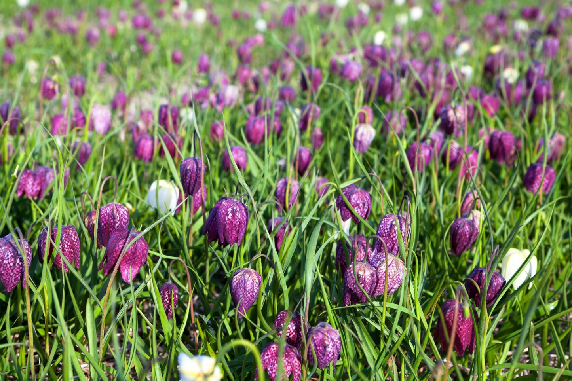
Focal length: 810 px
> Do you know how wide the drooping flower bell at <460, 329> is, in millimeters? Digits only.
25
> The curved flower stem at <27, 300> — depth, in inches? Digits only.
20.5
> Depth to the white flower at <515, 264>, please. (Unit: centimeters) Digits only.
61.6
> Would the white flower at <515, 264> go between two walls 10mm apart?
No
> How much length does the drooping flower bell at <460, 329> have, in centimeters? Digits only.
3.8
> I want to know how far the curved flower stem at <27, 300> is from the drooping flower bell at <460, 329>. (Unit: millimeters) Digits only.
283
